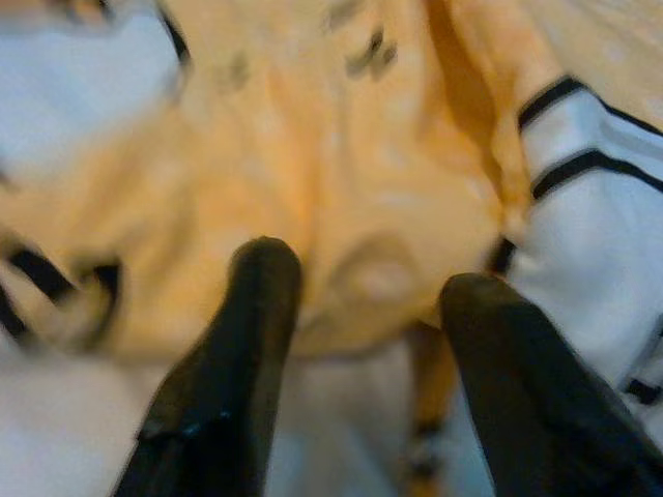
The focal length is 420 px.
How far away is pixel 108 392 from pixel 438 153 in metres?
0.111

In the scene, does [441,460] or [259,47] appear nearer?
[441,460]

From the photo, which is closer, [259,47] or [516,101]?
[516,101]

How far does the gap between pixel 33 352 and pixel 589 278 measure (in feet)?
0.448

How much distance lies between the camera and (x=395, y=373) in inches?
4.57

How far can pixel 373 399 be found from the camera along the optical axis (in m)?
0.116

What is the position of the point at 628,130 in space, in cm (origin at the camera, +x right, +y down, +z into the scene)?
(8.5, -3.4, 12.1)

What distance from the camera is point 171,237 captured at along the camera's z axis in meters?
0.107

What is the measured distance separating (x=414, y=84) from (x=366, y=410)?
0.335 feet

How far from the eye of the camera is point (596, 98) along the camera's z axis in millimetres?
117

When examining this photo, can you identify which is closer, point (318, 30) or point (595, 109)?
point (595, 109)

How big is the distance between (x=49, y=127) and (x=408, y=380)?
0.453 ft

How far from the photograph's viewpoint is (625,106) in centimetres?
12.8

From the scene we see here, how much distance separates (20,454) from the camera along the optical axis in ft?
0.325

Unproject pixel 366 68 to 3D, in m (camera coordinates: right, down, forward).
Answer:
(0.011, -0.060, 0.140)

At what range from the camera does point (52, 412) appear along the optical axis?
0.337ft

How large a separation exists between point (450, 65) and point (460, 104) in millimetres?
18

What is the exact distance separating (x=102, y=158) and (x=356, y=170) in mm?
77

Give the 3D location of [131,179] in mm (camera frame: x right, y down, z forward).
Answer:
(-58, -20, 119)

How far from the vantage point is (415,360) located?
117mm

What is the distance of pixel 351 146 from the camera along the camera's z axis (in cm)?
12.3
